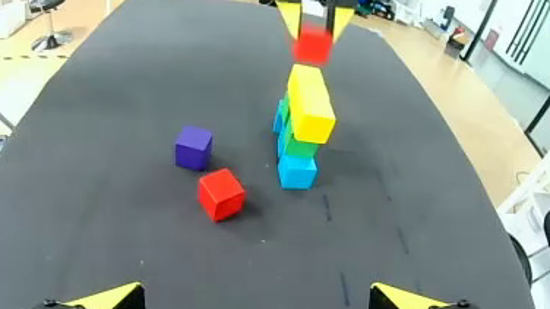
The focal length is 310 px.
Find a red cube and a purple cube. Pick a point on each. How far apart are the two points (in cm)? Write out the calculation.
Red cube: at (221, 194), depth: about 26.1 cm
Purple cube: at (192, 147), depth: about 28.8 cm
Offset in the image plane: about 5.4 cm
Depth offset = 28.8 - 26.1 = 2.7 cm
Straight-line distance = sqrt(offset in the image plane^2 + depth offset^2) = sqrt(5.4^2 + 2.7^2) = 6.0 cm
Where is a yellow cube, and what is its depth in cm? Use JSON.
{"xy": [309, 98], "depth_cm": 27.6}
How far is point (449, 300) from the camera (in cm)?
26.4
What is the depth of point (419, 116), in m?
0.494
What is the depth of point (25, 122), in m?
0.301
